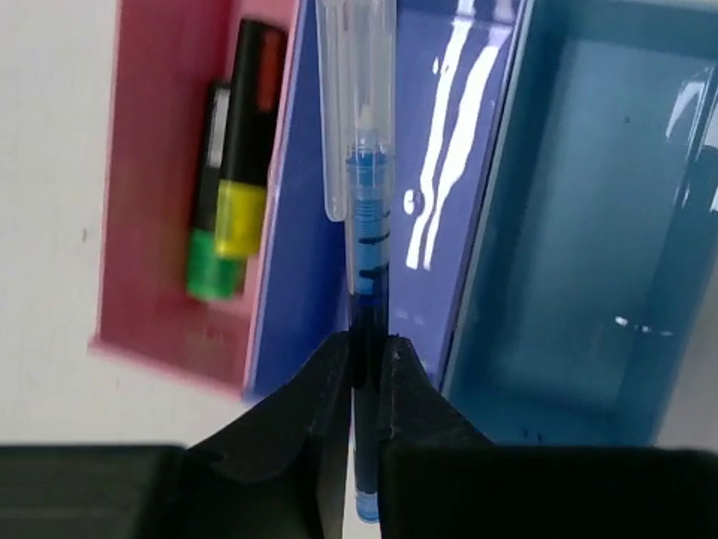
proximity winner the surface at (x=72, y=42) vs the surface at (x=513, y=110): the surface at (x=513, y=110)
